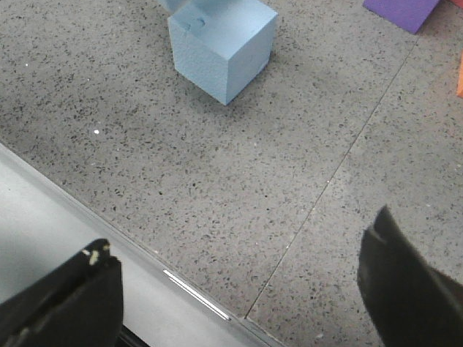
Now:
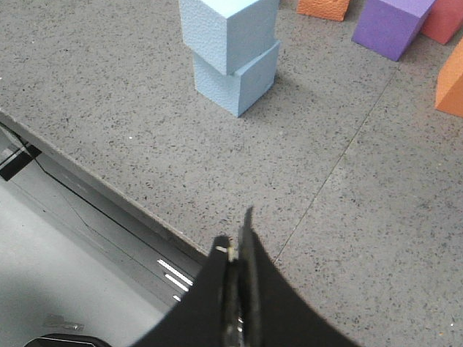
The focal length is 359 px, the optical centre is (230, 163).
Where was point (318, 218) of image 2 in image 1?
[316, 233]
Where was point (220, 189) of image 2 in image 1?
[203, 197]
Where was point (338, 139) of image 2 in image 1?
[342, 134]
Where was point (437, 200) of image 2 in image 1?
[454, 211]
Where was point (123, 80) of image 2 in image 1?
[88, 57]
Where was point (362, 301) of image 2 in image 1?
[363, 335]
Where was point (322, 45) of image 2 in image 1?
[327, 11]
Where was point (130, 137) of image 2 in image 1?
[96, 131]
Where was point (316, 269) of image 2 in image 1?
[311, 296]
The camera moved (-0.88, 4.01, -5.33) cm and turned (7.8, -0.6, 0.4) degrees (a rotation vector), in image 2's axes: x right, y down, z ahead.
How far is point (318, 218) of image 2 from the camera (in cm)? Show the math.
Same point in image 1: (316, 233)
Lens distortion: small
With the camera's turn undone = (316, 233) rotated by (-7.8, 0.6, -0.4) degrees = (324, 285)
Disparity in y = 285 - 218 = 67 px
Pixels from centre = 285 - 163 = 122 px
Depth = (focal length * move down - pixels from centre * move ahead) / disparity = (359 * 4.01 - 122 * (-5.33)) / 67 = (1439.59 - (-650.26)) / 67 = 2089.85 / 67 = 31.2 cm
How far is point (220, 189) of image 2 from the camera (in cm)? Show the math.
Same point in image 1: (203, 197)
Lens distortion: small
With the camera's turn undone = (203, 197) rotated by (-7.8, 0.6, -0.4) degrees = (207, 247)
Disparity in y = 247 - 189 = 58 px
Pixels from centre = 247 - 163 = 84 px
Depth = (focal length * move down - pixels from centre * move ahead) / disparity = (359 * 4.01 - 84 * (-5.33)) / 58 = (1439.59 - (-447.72)) / 58 = 1887.31 / 58 = 32.5 cm
